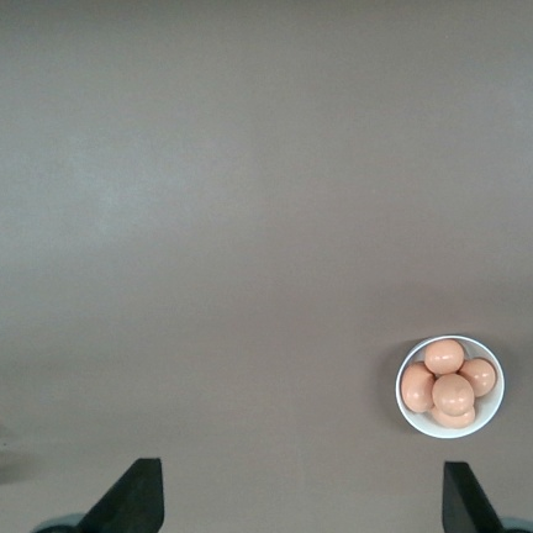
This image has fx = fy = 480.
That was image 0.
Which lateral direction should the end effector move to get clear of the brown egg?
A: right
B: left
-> B
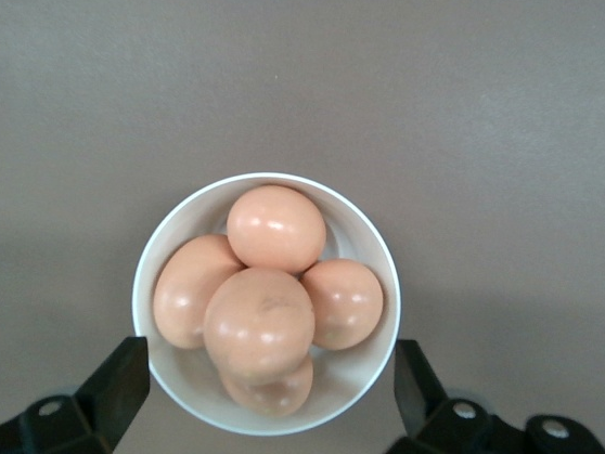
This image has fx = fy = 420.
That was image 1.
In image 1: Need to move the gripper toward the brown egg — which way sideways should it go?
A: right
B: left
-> B
